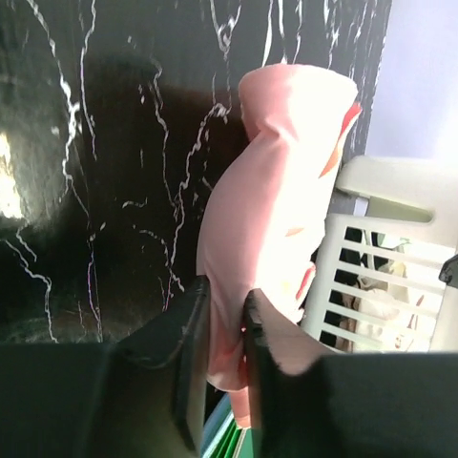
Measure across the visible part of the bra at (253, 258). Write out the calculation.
True span ≈ 12.1 cm
Edge pixels: (217, 387), (309, 66)
Span in the image = sqrt((309 - 217)^2 + (387 - 66)^2) = 334 px
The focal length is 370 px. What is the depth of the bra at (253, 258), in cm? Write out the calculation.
Distance = focal length * true span / span in the image = 370 * 12.1 / 334 = 13.4 cm
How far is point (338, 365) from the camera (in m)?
0.033
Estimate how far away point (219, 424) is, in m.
0.225
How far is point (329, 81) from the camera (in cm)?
13.8
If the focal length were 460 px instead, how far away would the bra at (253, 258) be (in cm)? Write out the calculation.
Distance = focal length * true span / span in the image = 460 * 12.1 / 334 = 16.7 cm
